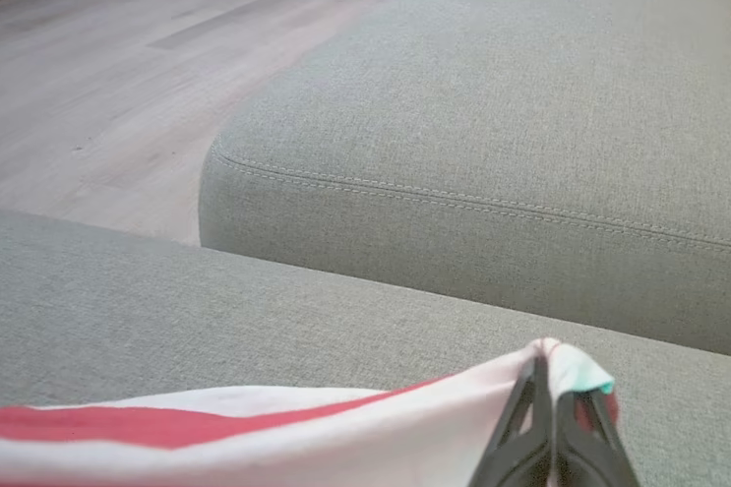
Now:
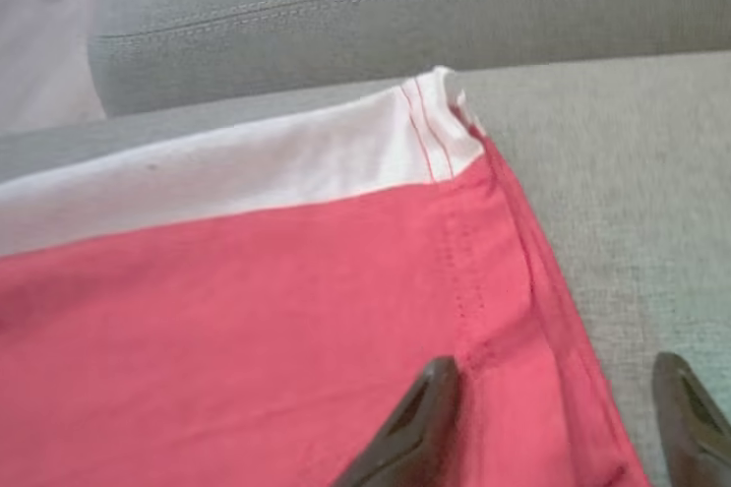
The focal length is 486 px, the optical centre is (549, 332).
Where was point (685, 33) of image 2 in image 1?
[708, 306]
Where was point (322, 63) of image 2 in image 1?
[407, 242]
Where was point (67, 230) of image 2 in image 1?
[170, 385]
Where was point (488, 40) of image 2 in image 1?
[549, 266]
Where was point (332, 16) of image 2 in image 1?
[428, 210]
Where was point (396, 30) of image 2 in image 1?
[477, 237]
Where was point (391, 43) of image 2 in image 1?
[469, 245]
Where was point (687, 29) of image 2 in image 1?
[710, 303]
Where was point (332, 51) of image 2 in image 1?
[418, 236]
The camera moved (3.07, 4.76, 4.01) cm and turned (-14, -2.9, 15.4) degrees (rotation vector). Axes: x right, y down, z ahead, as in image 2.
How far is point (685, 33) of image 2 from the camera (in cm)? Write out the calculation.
Match in image 1: (708, 306)
Lens distortion: small
With the camera's turn undone = (708, 306) rotated by (14, 2.9, -15.4) degrees = (715, 134)
Parallax in y = 134 - 33 = 101 px
Pixels from centre = 134 - 332 = -198 px
Depth = (focal length * move down - pixels from centre * move ahead) / parallax = (486 * 4.76 - (-198) * 4.01) / 101 = (2313.36 - (-793.98)) / 101 = 3107.34 / 101 = 30.8 cm
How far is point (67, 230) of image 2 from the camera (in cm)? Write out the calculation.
Match in image 1: (170, 385)
Lens distortion: too large to triangulate
Depth: about 16.4 cm
